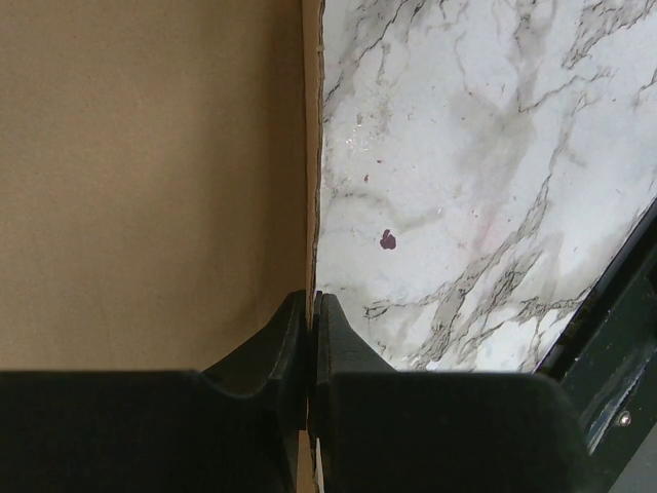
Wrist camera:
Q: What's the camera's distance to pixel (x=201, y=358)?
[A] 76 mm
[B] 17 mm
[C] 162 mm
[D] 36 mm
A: [C]
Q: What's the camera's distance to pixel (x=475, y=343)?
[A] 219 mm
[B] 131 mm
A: [A]
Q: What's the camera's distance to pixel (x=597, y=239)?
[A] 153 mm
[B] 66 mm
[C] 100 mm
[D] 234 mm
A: [D]
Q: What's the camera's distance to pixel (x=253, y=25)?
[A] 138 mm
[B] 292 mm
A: [A]
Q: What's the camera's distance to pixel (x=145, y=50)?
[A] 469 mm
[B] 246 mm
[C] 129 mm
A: [C]
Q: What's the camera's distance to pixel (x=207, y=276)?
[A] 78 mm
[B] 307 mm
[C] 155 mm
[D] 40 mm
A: [C]
